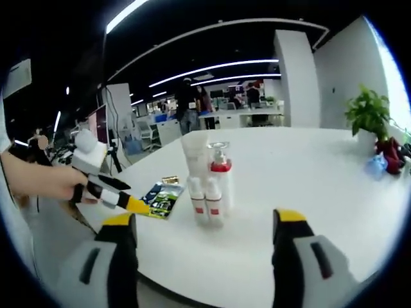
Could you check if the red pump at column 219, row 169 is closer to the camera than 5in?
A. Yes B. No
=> B
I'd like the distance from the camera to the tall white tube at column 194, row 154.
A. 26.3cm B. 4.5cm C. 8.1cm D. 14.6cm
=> A
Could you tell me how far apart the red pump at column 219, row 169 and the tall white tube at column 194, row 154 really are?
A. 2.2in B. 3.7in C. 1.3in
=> A
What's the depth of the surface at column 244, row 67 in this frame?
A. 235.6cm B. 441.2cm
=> B
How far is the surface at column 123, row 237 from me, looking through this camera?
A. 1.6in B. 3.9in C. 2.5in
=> C
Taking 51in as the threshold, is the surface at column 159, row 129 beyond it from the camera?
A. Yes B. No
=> A
